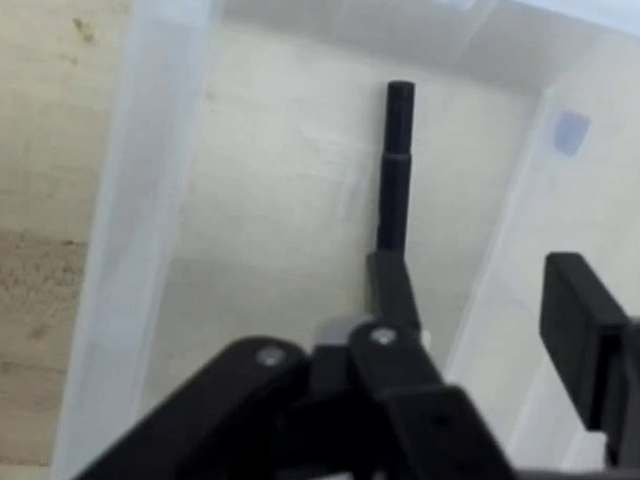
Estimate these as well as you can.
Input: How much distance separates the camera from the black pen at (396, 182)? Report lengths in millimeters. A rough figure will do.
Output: 259
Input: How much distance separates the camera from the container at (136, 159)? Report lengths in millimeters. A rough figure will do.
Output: 133
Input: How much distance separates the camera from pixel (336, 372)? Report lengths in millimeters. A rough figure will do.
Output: 126
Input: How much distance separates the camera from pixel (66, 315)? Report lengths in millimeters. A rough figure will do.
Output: 271
